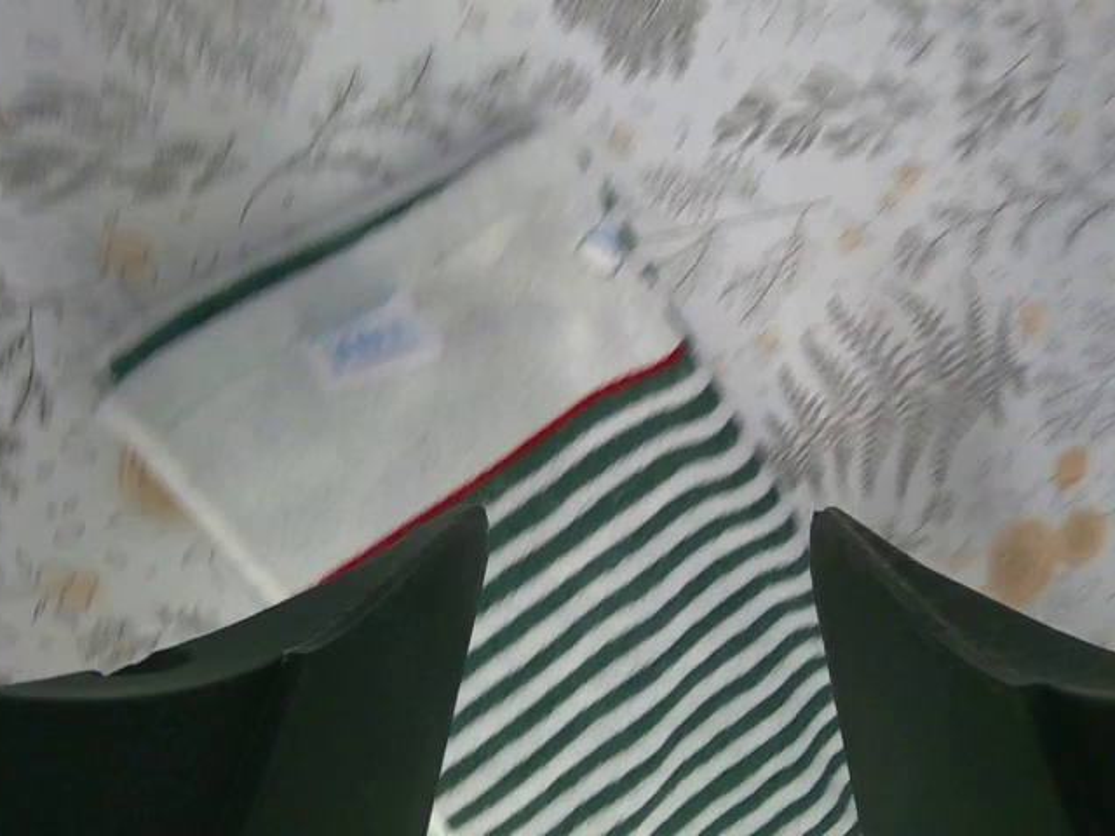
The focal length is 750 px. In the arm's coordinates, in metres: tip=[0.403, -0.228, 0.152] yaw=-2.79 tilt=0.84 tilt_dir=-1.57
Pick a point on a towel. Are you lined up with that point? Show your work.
Towel: pixel (459, 370)
Going straight down, the gripper lands at: (518, 441)
Gap right in the picture ≈ -0.021 m
Gap up in the picture ≈ 0.027 m
Picture right, in the arm's axes = (cos(yaw), sin(yaw)) = (cos(-2.79), sin(-2.79)) = (-0.939, -0.344)
Picture up, in the arm's axes = (-sin(yaw), cos(yaw)) = (0.344, -0.939)
Move = gap right * picture right + gap up * picture up = -0.021 * (-0.939, -0.344) + 0.027 * (0.344, -0.939) = (0.029, -0.018) m
Target = tip + move = (0.403, -0.228) + (0.029, -0.018) = (0.432, -0.246) m
Length of the move = sqrt(0.029^2 + (-0.018)^2) = 0.034 m
Lined up (within 0.02 m)? 0.034 >= 0.02, so no
